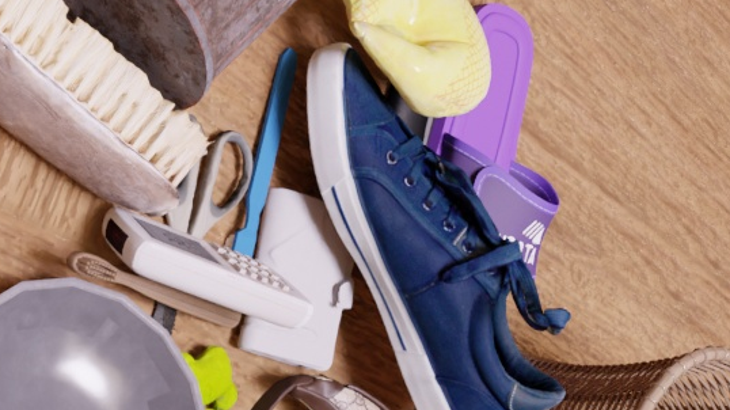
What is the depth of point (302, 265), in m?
0.83
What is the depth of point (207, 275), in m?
0.75
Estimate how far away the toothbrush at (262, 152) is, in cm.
83.4
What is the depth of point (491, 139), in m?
0.89
